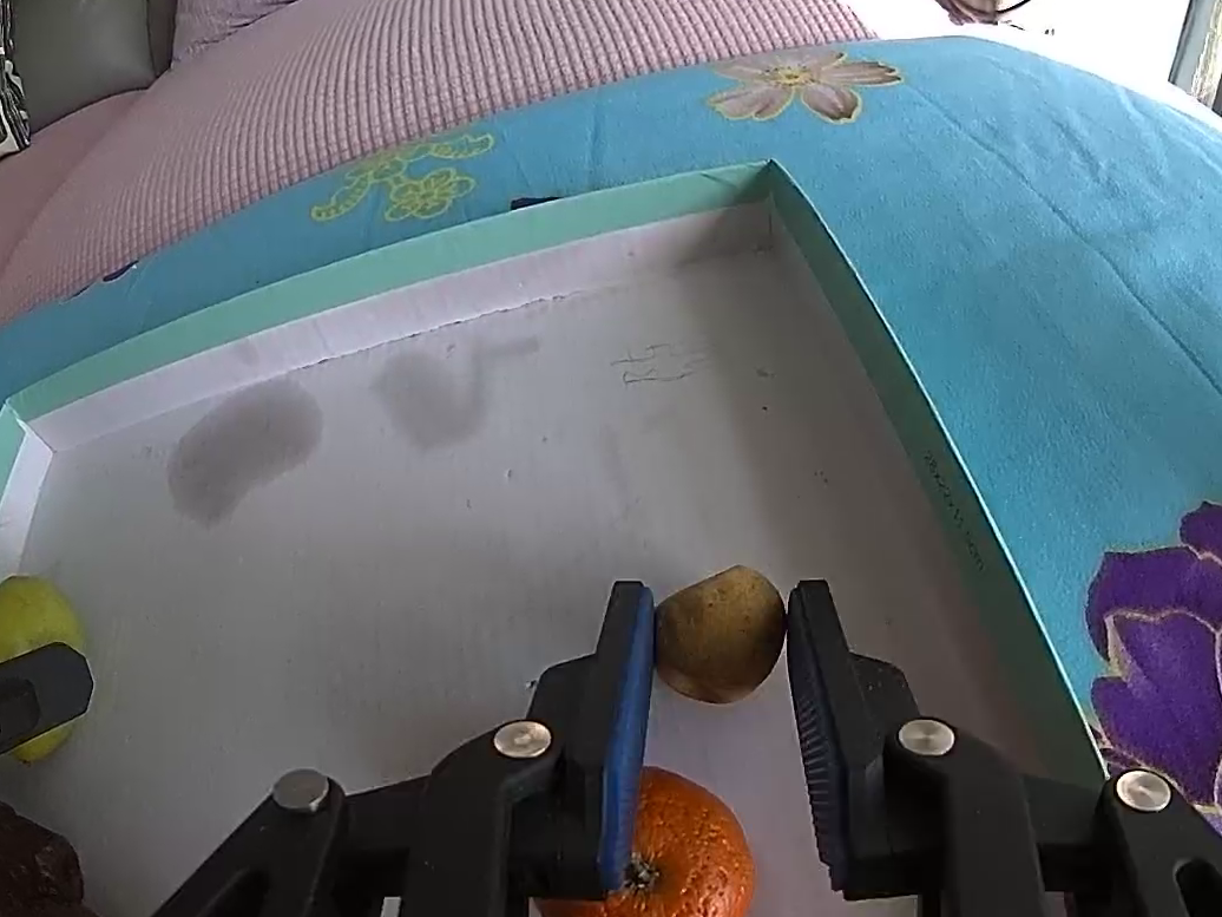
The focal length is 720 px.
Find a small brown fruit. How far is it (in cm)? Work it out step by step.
Pixel: (722, 640)
Opposite edges: (719, 704), (722, 570)
Span in pixels = √((722 − 719)² + (704 − 570)²) = 134 px
Physical span ≈ 2.4 cm
Distance from the camera = focal length × physical span ÷ span in pixels = 720 × 2.4 ÷ 134 = 12.9 cm
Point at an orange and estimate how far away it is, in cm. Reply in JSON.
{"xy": [669, 882], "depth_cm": 9.0}
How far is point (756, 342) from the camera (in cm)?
19.2
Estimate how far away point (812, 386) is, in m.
0.181
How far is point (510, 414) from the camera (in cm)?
18.4
